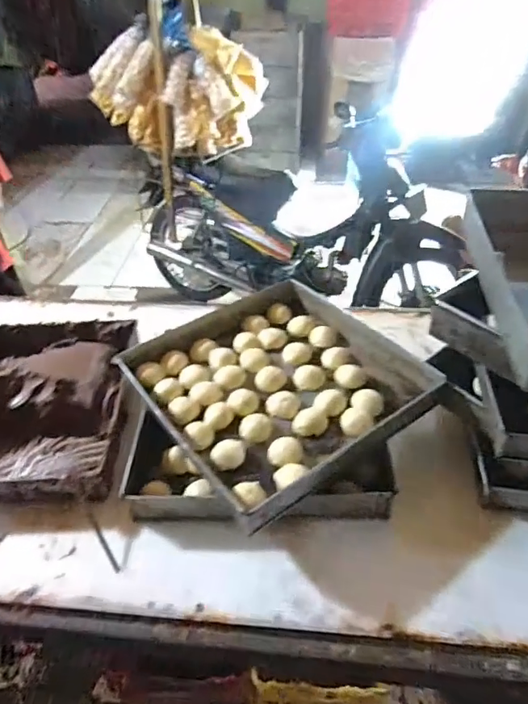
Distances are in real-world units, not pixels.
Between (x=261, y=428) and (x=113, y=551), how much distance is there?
0.284m

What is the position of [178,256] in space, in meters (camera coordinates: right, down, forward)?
(-0.458, -0.514, 2.687)

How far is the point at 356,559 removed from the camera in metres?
0.751

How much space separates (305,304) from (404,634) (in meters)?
0.604

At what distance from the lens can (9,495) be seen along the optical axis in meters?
0.783

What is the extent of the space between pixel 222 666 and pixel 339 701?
1.020ft

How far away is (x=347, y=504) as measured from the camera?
0.764 meters

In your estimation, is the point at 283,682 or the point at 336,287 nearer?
the point at 283,682

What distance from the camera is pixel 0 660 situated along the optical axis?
1151 millimetres

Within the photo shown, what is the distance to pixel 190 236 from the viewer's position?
2.588m

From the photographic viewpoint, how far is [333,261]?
2364mm

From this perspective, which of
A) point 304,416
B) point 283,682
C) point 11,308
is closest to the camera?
point 304,416

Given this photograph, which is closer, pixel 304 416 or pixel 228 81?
pixel 304 416

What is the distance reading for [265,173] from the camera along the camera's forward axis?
2.341m

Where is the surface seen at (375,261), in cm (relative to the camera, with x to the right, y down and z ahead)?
(50.8, -41.3, 227.0)

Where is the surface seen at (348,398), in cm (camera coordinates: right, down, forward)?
(14.6, 8.0, 86.4)

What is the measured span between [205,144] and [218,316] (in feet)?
5.035

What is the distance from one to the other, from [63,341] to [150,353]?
209 mm

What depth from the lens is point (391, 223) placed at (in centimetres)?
218.7

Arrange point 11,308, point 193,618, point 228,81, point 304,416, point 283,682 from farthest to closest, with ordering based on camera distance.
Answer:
point 228,81 > point 11,308 > point 283,682 > point 304,416 > point 193,618

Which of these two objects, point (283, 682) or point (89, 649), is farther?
point (89, 649)

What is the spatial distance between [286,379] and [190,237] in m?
1.850

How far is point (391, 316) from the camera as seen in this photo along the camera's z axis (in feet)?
3.872
